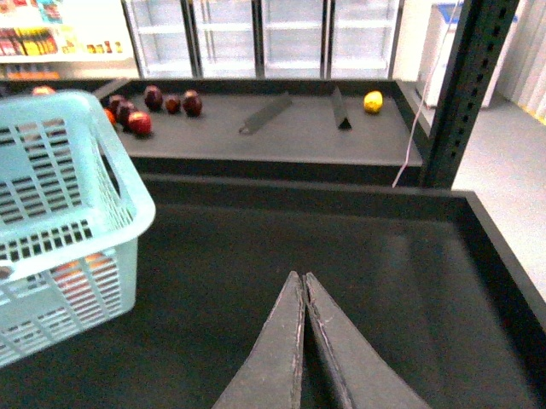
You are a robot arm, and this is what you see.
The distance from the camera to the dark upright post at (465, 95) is 60.6 cm.
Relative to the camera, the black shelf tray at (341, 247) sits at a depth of 68.3 cm.
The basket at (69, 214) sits 52.9 cm from the camera.
